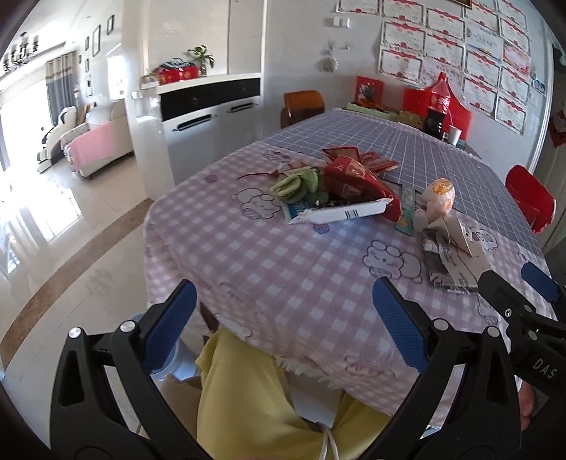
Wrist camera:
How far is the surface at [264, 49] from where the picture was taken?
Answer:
127.0 centimetres
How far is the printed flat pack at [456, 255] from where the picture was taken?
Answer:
23.7 centimetres
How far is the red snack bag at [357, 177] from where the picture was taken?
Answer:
27.5 centimetres
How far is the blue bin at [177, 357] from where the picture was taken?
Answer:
52.8 centimetres
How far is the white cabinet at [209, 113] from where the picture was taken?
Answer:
114.1 centimetres
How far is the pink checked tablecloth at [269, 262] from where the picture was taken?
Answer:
23.8 centimetres
